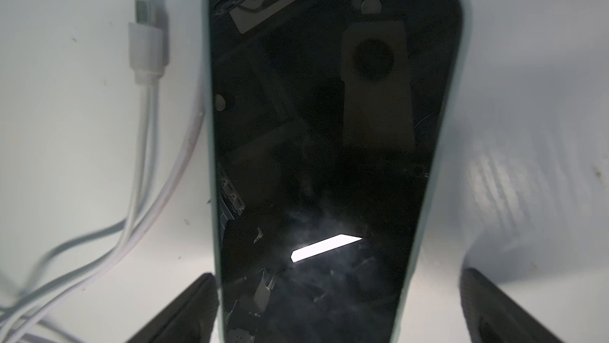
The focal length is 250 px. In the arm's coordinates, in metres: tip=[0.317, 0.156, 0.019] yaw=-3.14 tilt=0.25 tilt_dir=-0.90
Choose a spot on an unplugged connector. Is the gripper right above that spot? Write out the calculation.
Unplugged connector: pixel (145, 39)
Going straight down, the gripper lands at: (334, 272)
Error right in the picture: about -0.068 m
Error up in the picture: about 0.081 m
Picture right, in the arm's axes = (cos(yaw), sin(yaw)) = (cos(-3.14), sin(-3.14)) = (-1.000, -0.002)
Picture up, in the arm's axes = (-sin(yaw), cos(yaw)) = (0.002, -1.000)
Move = error right * picture right + error up * picture up = -0.068 * (-1.000, -0.002) + 0.081 * (0.002, -1.000) = (0.068, -0.081) m
Target = tip + move = (0.317, 0.156) + (0.068, -0.081) = (0.385, 0.075) m
Distance to move = sqrt(0.068^2 + (-0.081)^2) = 0.106 m
Lined up (within 0.02 m)? 0.106 >= 0.02, so no
